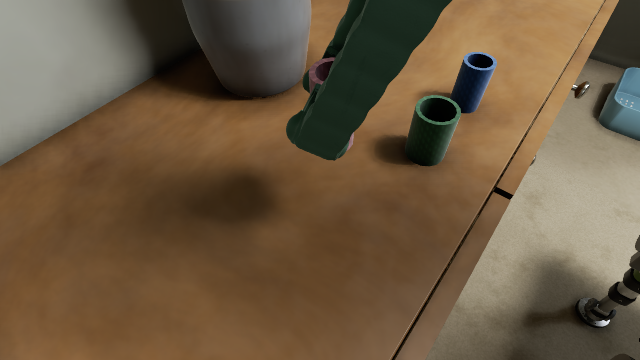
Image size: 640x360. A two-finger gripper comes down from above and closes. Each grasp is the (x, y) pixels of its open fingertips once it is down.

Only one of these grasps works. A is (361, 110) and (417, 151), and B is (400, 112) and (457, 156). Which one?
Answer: B

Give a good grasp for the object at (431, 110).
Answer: [[400, 123], [462, 139]]

